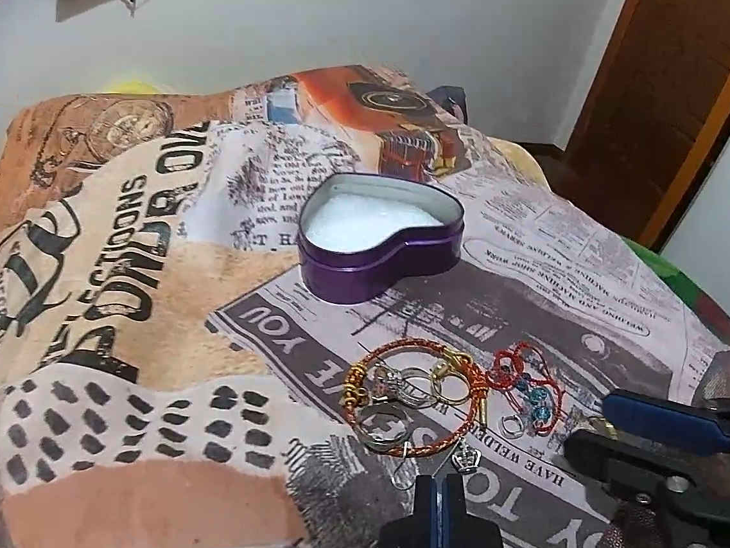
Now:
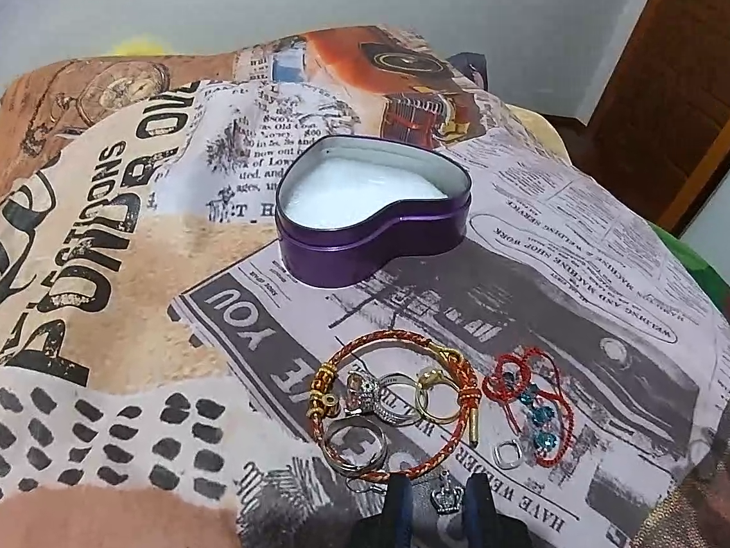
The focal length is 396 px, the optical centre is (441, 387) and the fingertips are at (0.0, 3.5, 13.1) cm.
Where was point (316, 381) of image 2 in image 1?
[349, 377]
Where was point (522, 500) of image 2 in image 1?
[526, 463]
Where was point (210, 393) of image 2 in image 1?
[254, 387]
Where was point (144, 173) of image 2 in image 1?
[169, 205]
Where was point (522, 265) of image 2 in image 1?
[511, 279]
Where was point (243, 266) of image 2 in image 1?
[269, 287]
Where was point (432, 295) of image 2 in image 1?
[437, 306]
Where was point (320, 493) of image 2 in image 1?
[356, 463]
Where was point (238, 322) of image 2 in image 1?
[272, 332]
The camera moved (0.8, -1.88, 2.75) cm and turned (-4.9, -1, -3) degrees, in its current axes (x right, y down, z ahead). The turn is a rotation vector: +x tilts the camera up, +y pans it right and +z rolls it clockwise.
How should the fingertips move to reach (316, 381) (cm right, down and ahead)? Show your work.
In image 1: (349, 377)
Lens distortion: small
Without the rotation = (349, 377) rotated by (4.9, 1, 3) degrees = (357, 338)
Shift in y = 338 - 381 = -43 px
Pixels from centre = 338 - 387 = -49 px
Depth = (focal length × move down - pixels from centre × move ahead) / shift = (396 × (-1.88) - (-49) × 2.75) / (-43) = (-744.48 - (-134.75)) / (-43) = -609.73 / (-43) = 14.2 cm
Right of the camera ≈ -4.7 cm
Down from the camera ≈ -0.2 cm
From the fingertips = (right, down, depth) - fingertips = (-4.7, -0.2, 14.2) - (0.0, 3.5, 13.1) = (-4.7, -3.7, 1.1) cm
Would the fingertips close on that exact spot? no
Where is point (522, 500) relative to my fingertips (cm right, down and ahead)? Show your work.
In image 1: (526, 463)
Lens distortion: small
Without the rotation = (526, 463) rotated by (4.9, 1, 3) degrees = (529, 433)
Shift in y = 433 - 500 = -67 px
Pixels from centre = 433 - 387 = 46 px
Depth = (focal length × move down - pixels from centre × move ahead) / shift = (396 × (-1.88) - 46 × 2.75) / (-67) = (-744.48 - 126.5) / (-67) = -870.98 / (-67) = 13.0 cm
Right of the camera ≈ 2.8 cm
Down from the camera ≈ 3.9 cm
From the fingertips = (right, down, depth) - fingertips = (2.8, 3.9, 13.0) - (0.0, 3.5, 13.1) = (2.8, 0.4, -0.1) cm
Would the fingertips close on that exact spot? maybe
